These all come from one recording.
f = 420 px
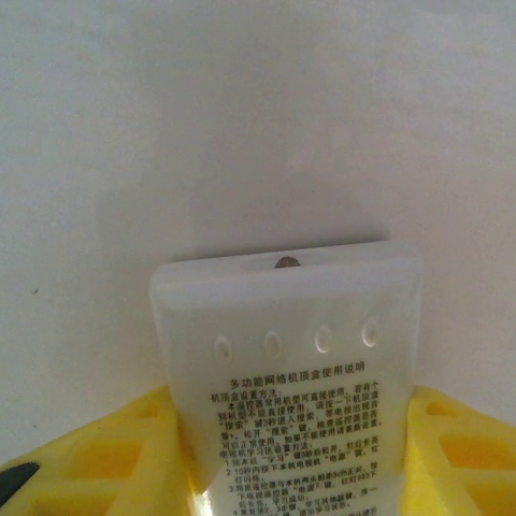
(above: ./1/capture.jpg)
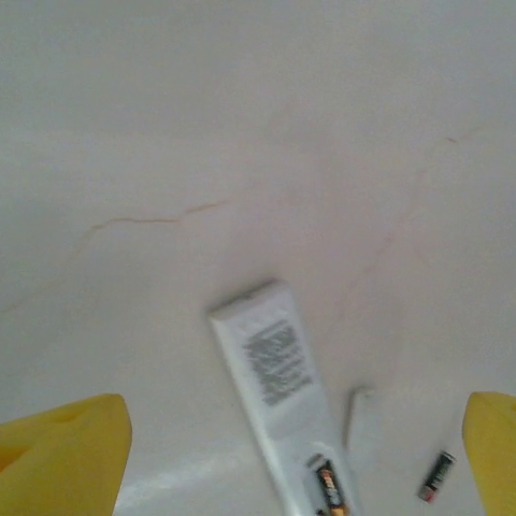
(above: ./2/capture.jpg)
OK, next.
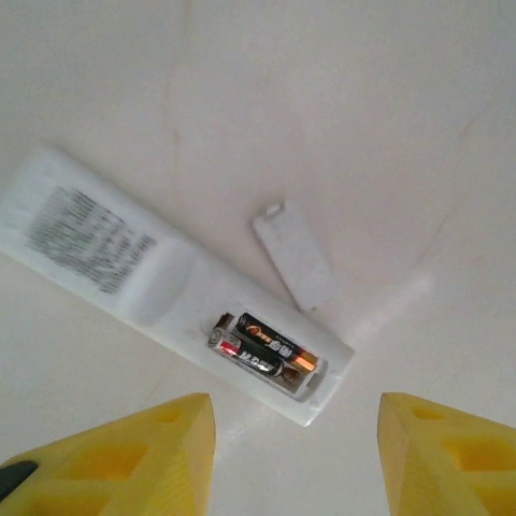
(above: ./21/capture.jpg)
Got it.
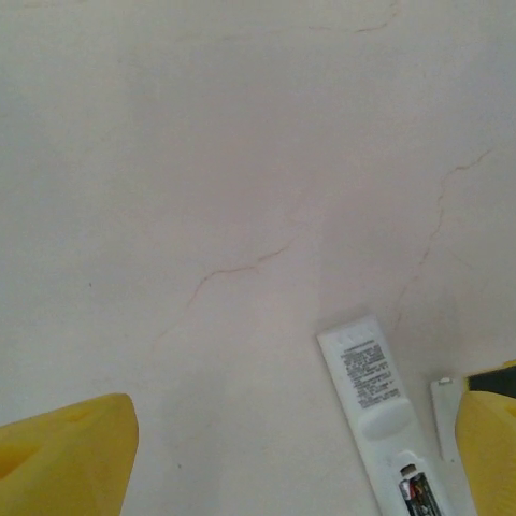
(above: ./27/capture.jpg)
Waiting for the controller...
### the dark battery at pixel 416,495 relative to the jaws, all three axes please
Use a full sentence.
The arm brings its fingertips to the dark battery at pixel 416,495 by translating the gripper 8.4 centimetres to the right, 19.8 centimetres down and 11.8 centimetres forward.

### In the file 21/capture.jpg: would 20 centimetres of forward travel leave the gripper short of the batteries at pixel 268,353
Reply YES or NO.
NO

